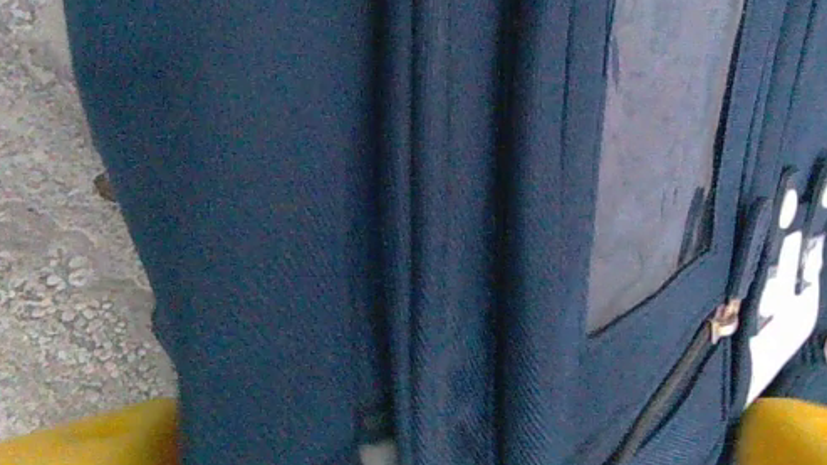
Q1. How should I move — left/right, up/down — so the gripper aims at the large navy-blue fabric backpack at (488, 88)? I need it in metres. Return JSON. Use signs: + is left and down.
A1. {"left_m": -0.002, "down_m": -0.045}

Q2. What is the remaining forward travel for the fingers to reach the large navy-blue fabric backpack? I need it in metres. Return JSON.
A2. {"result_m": 0.021}

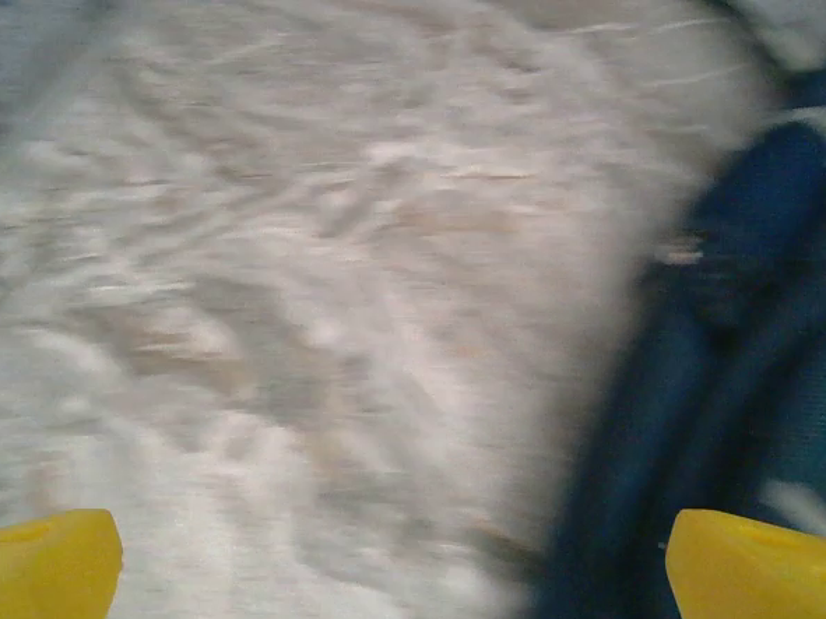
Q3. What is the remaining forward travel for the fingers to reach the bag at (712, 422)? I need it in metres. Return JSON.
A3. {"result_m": 0.107}

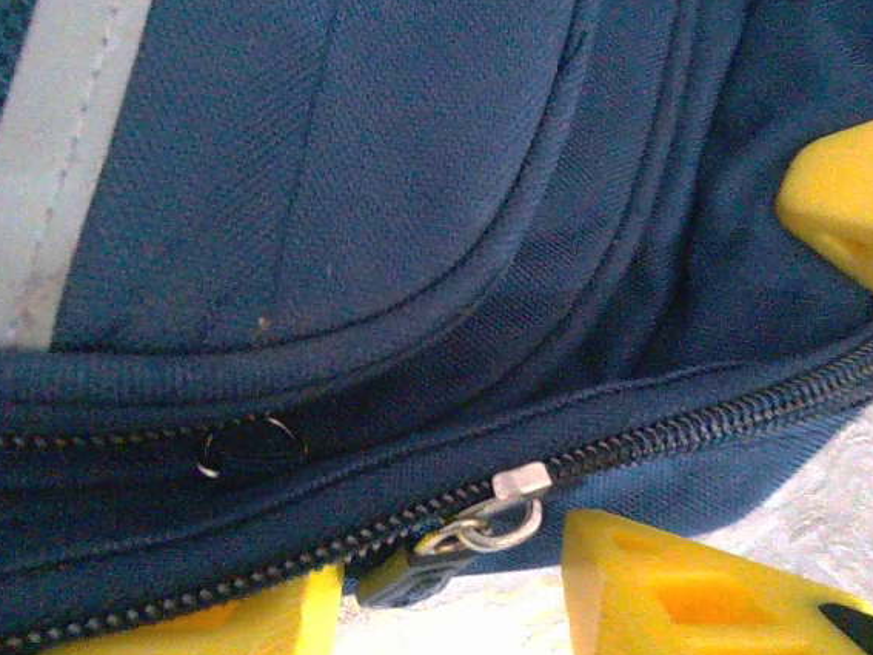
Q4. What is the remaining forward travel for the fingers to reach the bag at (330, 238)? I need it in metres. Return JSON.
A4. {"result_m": 0.007}

